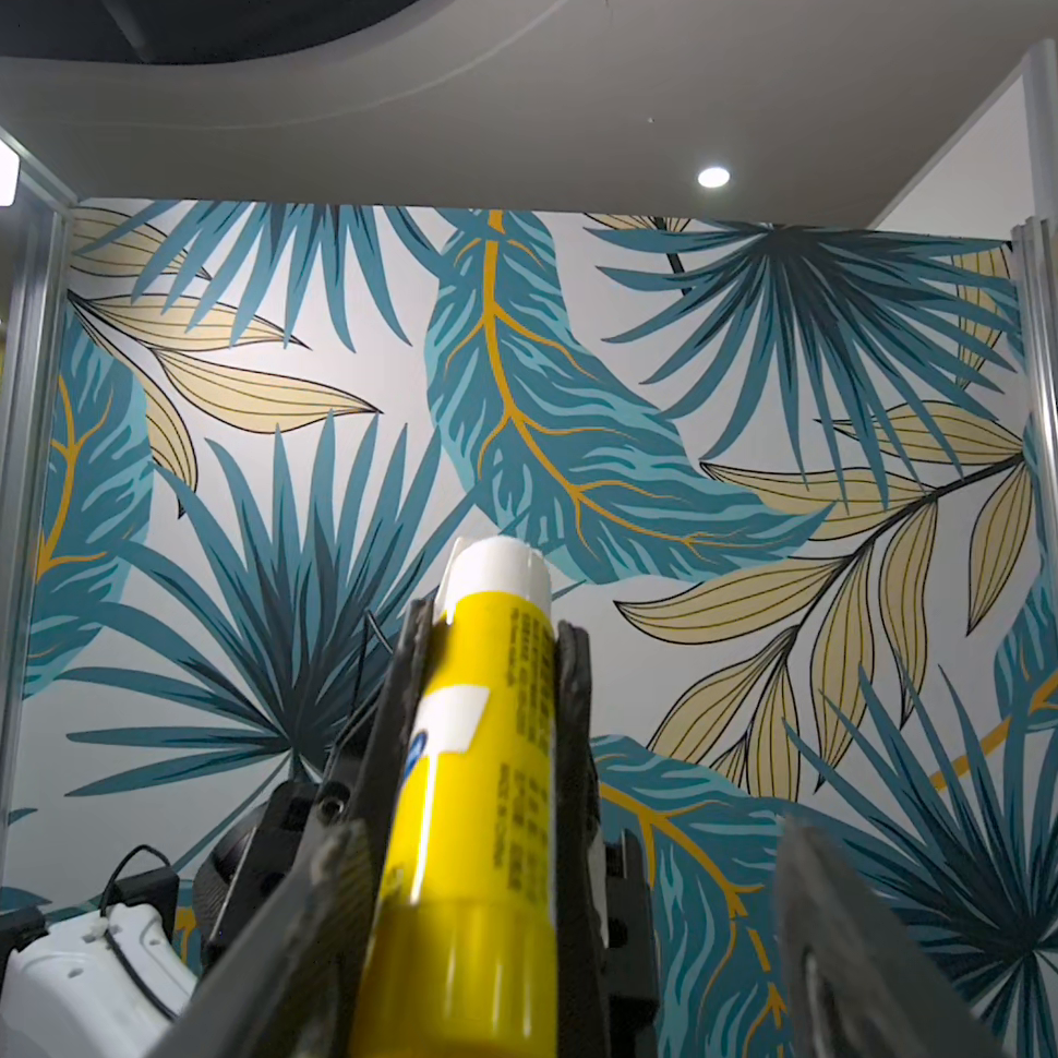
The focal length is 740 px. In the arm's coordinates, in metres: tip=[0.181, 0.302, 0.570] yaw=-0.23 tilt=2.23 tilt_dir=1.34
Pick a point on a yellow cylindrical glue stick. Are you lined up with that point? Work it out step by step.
Yellow cylindrical glue stick: at (457, 988)
Going straight down, the gripper lands at: (571, 916)
Error right in the image ~ -0.013 m
Error up in the image ~ -0.012 m
Image right, in the arm's axes = (cos(yaw), sin(yaw)) = (cos(-0.23), sin(-0.23)) = (0.974, -0.228)
Image up, in the arm's axes = (-sin(yaw), cos(yaw)) = (0.228, 0.974)
Move = error right * image right + error up * image up = -0.013 * (0.974, -0.228) + (-0.012) * (0.228, 0.974) = (-0.015, -0.009) m
Goal = tip + move = (0.181, 0.302) + (-0.015, -0.009) = (0.166, 0.293) m
Length of the move = sqrt((-0.015)**2 + (-0.009)**2) = 0.017 m
Lined up (within 0.02 m)? 0.017 < 0.02, so yes
